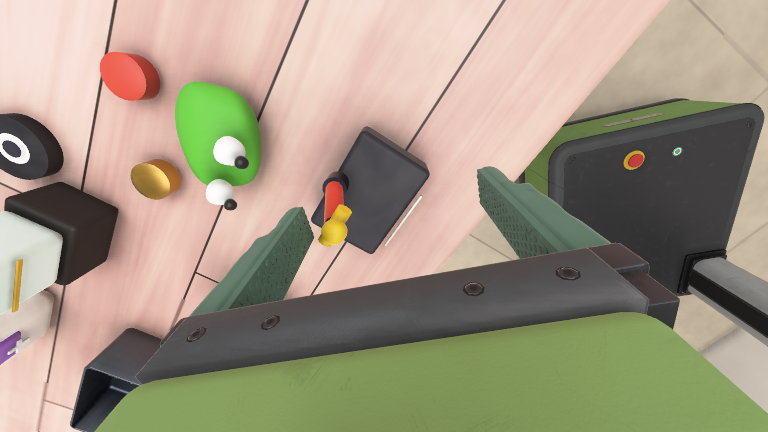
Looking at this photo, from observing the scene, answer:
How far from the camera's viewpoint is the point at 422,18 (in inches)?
9.01

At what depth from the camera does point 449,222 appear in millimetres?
303

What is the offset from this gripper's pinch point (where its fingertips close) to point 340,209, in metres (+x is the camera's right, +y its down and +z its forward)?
(-0.031, 0.003, -0.006)

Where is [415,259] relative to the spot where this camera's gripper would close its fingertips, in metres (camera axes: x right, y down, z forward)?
(0.031, 0.056, 0.138)

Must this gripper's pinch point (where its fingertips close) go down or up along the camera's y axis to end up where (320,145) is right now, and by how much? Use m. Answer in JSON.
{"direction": "up", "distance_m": 0.060}

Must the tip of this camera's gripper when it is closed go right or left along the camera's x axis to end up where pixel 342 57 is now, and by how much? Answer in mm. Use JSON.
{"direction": "left", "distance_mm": 39}

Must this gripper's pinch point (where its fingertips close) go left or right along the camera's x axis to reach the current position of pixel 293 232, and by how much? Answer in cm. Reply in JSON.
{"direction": "left", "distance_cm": 5.6}

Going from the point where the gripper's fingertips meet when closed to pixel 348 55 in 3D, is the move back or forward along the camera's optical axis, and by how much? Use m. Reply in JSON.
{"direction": "forward", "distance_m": 0.055}

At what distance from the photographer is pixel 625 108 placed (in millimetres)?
917

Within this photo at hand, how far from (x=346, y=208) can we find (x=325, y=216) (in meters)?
0.017

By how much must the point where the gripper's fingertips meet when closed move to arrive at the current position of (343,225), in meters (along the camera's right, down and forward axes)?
(-0.029, 0.013, -0.007)

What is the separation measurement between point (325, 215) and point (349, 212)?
0.065 feet

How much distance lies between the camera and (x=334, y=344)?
2.41 inches

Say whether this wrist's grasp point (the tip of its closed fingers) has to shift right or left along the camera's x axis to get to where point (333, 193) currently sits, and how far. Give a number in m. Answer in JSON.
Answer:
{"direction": "left", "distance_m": 0.042}

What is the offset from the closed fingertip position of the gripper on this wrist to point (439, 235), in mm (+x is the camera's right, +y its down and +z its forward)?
(55, 28, 125)

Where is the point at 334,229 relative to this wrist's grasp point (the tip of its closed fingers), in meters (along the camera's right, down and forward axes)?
(-0.034, 0.015, -0.010)

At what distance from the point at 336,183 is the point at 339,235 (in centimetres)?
6.7

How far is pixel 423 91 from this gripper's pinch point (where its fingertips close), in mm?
124

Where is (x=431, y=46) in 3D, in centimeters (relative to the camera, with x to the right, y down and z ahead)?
(3.9, -13.9, 23.7)

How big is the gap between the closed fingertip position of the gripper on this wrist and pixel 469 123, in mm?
130
